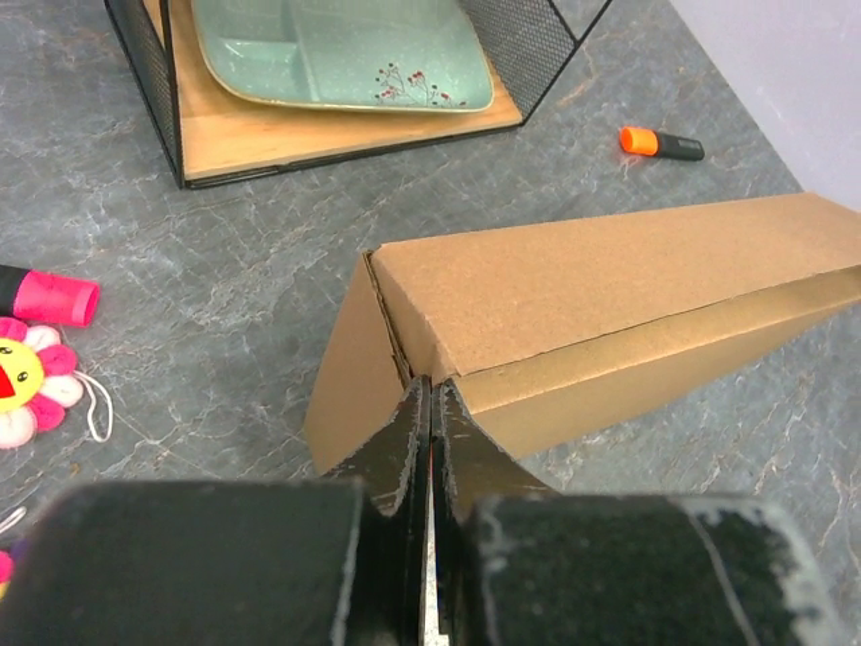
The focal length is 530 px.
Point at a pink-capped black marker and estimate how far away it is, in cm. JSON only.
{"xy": [51, 299], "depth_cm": 27.6}
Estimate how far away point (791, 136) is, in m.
0.638
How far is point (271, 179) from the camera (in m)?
0.369
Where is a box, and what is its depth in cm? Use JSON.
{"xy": [567, 329], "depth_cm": 16.4}
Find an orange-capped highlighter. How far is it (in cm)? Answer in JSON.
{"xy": [638, 140], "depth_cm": 51.3}
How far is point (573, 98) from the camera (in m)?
0.525
